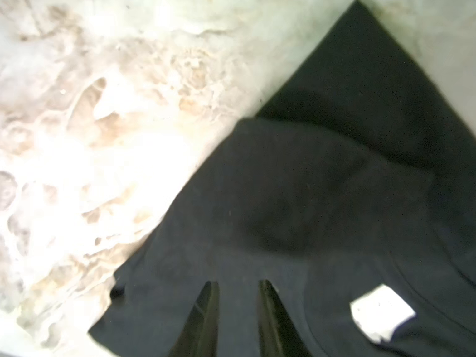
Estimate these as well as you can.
The forward offset of the black t-shirt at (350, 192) from the gripper's fingertips along the approach axis is 31 mm.
The side-to-side move that centers the gripper on the black t-shirt is 57 mm right.
In the tool frame, the up-or-down offset from the tool line to the black t-shirt is 30 mm up.
